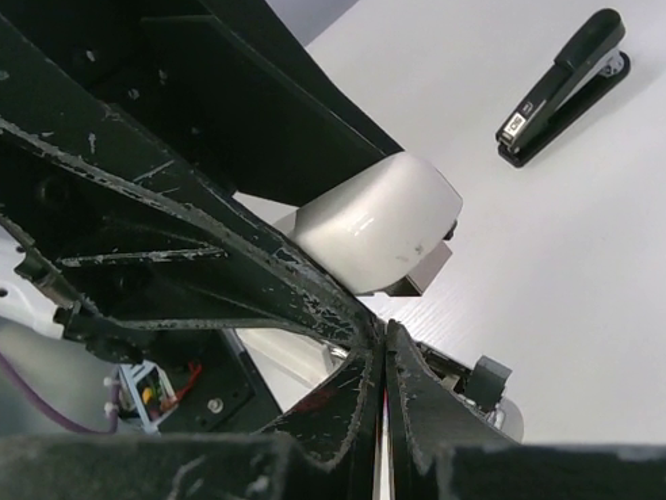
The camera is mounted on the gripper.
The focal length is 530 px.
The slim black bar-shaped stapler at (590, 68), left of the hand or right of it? It's right for the slim black bar-shaped stapler at (590, 68).
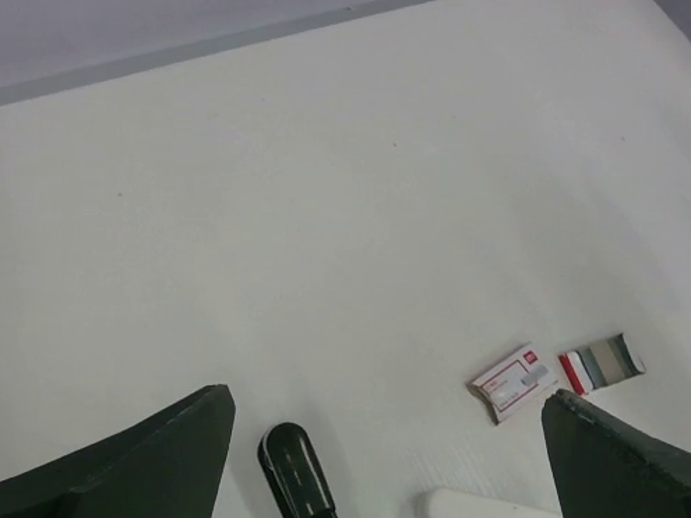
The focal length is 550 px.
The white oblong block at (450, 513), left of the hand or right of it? It's right for the white oblong block at (450, 513).
